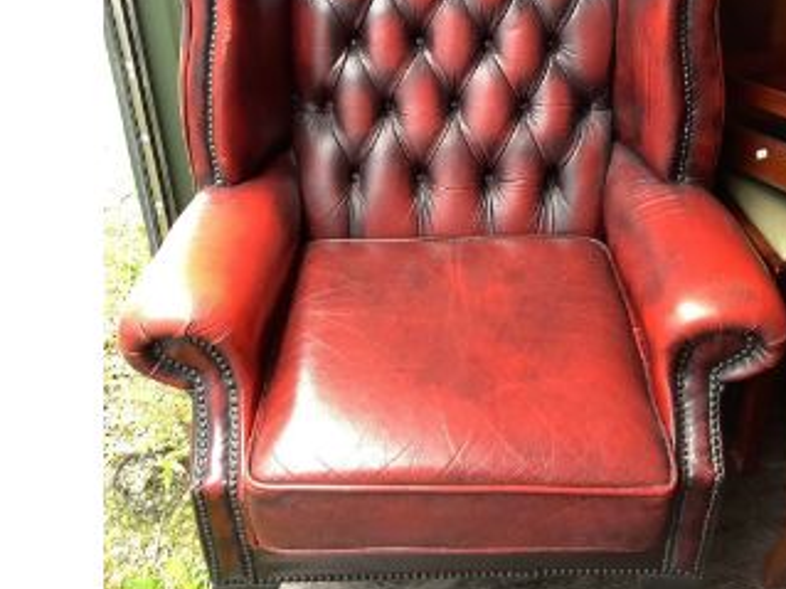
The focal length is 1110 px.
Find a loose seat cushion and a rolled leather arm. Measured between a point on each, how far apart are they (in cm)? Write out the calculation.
Loose seat cushion: pixel (457, 405), depth ≈ 127.5 cm
Rolled leather arm: pixel (688, 326), depth ≈ 124.5 cm
Offset in the image plane ≈ 27.7 cm
Depth offset = 127.5 − 124.5 = 3.0 cm
Distance = √(offset in the image plane² + depth offset²) = √(27.7² + 3.0²) = 27.9 cm
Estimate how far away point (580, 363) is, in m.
1.33
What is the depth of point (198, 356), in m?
1.25
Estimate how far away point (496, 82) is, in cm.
161.3
